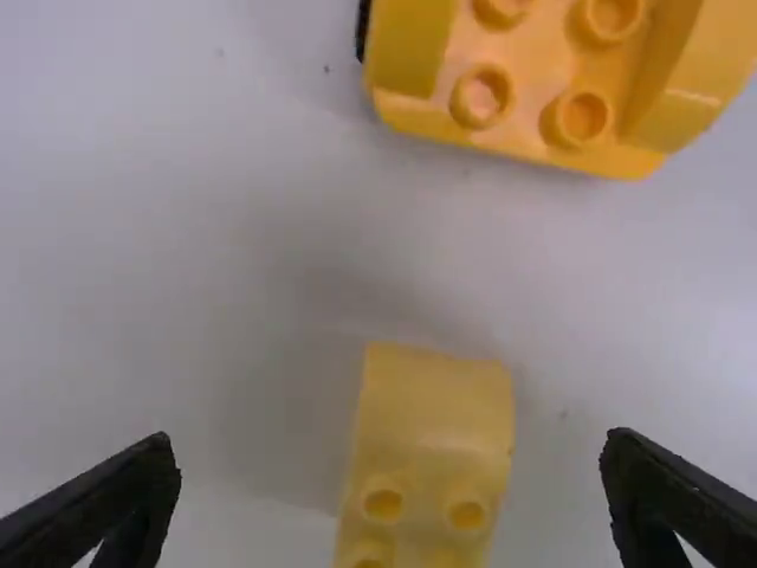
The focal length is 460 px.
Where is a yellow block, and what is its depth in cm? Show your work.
Location: (433, 438)
Opposite edges: (352, 453), (507, 478)
Span in pixels = √((507 − 352)² + (478 − 453)²) = 157 px
True span ≈ 2.9 cm
Depth = focal length × true span / span in pixels = 460 × 2.9 / 157 = 8.5 cm
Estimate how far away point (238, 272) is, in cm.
10.5
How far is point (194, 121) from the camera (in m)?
0.097
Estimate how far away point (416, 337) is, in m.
0.109
